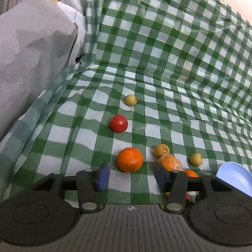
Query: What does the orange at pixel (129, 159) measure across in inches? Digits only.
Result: 1.5
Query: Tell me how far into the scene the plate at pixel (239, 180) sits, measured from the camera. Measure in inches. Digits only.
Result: 10.1
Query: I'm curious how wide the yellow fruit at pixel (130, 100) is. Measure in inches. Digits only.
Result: 1.0
